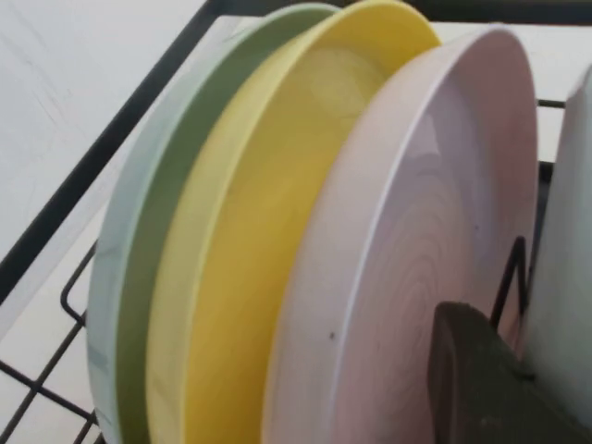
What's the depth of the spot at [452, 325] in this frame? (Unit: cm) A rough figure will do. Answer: 10 cm
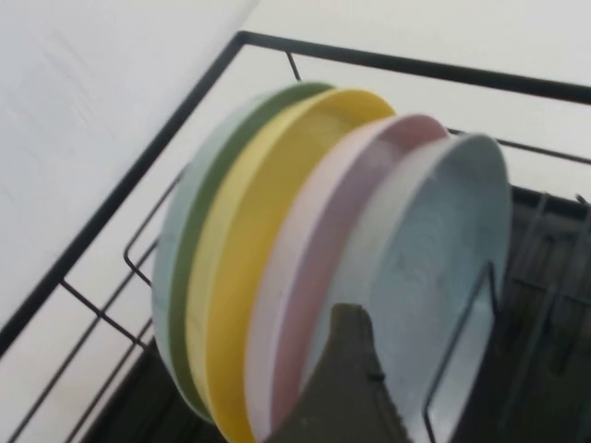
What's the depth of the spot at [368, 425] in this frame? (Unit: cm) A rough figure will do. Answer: 7 cm
